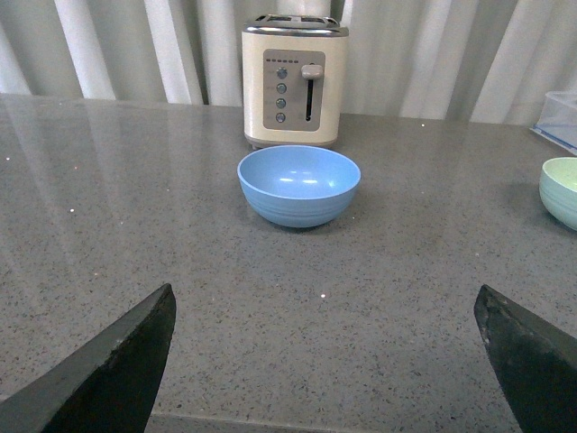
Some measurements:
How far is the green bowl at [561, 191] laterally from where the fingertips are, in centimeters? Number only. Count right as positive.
+28.9
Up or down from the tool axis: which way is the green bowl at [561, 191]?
down
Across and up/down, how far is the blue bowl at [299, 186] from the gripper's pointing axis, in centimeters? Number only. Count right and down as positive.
[+0.6, +12.2]
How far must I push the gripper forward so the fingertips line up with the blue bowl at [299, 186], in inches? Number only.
13.5
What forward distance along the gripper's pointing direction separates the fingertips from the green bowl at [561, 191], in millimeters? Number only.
275
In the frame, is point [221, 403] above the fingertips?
no
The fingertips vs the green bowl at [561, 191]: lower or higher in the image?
lower
